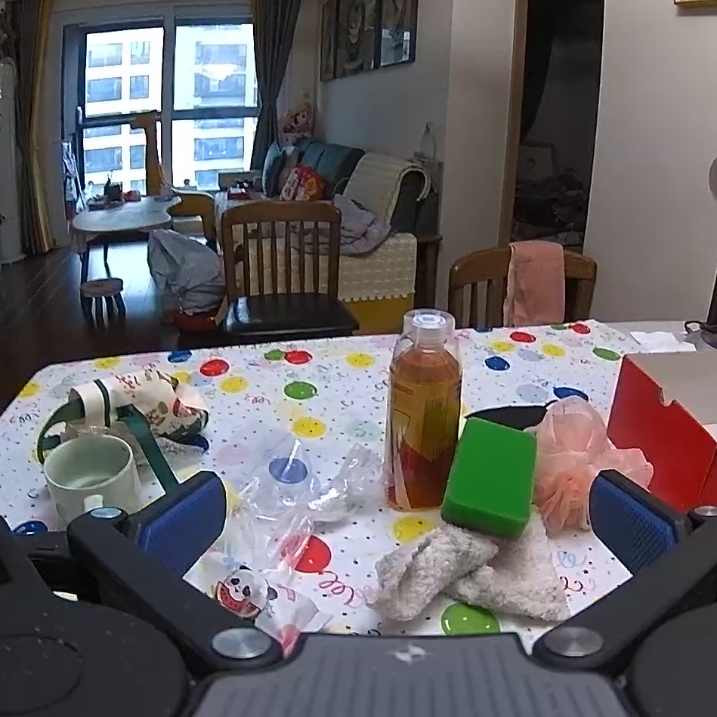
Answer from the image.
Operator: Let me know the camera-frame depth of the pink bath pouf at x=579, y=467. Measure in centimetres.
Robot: 48.3 centimetres
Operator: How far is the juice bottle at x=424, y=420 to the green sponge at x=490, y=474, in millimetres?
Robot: 76 millimetres
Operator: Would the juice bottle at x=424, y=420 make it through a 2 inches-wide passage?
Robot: no
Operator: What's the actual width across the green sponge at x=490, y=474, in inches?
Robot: 2.9 inches
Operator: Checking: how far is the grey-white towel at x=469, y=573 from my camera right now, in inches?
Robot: 17.2 inches
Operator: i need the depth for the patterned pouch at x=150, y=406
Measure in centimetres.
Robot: 52.5 centimetres
